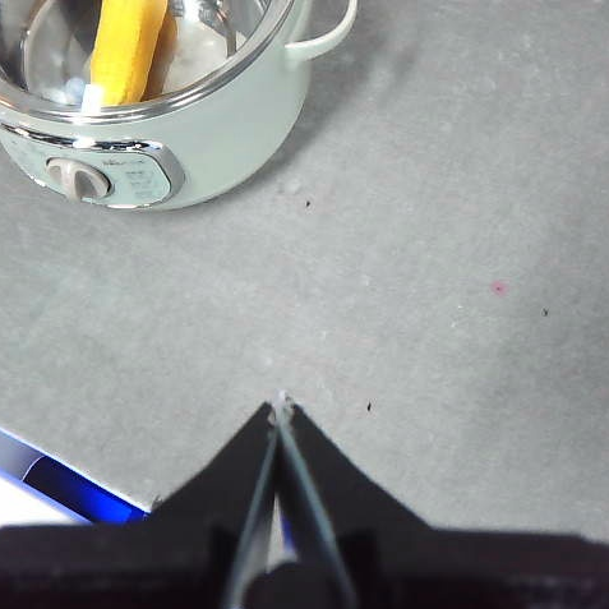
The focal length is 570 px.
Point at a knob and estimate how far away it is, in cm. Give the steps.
Position in the image: (79, 181)
Endpoints: (52, 180), (107, 180)
Span in the image = 107 - 52 = 55 px
Actual span ≈ 3.6 cm
Distance = focal length * actual span / span in the image = 570 * 3.6 / 55 = 37.3 cm
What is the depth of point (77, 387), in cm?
42.5
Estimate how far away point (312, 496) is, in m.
0.09
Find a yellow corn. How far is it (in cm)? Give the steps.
Position in the image: (128, 22)
Endpoints: (95, 45), (152, 56)
Span in the image = sqrt((152 - 95)^2 + (56 - 45)^2) = 58 px
Actual span ≈ 3.9 cm
Distance = focal length * actual span / span in the image = 570 * 3.9 / 58 = 38.3 cm
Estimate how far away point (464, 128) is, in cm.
47.3
